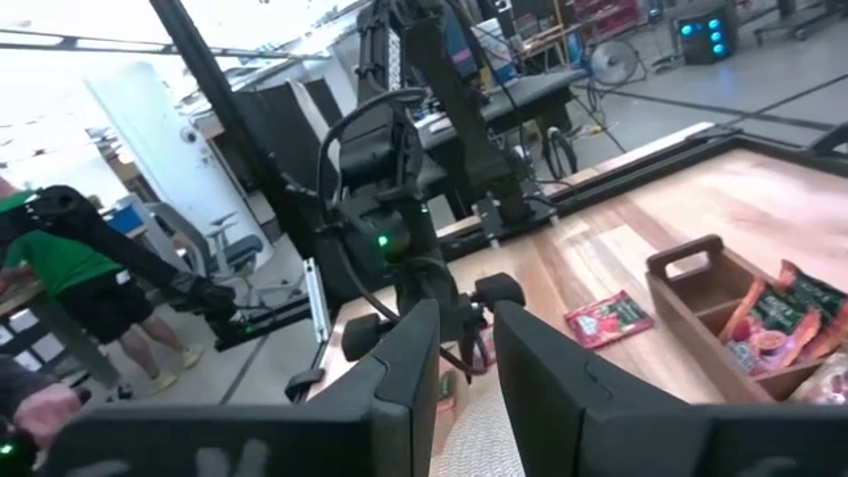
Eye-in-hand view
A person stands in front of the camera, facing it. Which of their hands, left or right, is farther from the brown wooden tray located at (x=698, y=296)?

right

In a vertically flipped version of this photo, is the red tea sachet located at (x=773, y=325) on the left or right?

right

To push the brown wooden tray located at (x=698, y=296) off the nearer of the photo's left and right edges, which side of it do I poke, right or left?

left

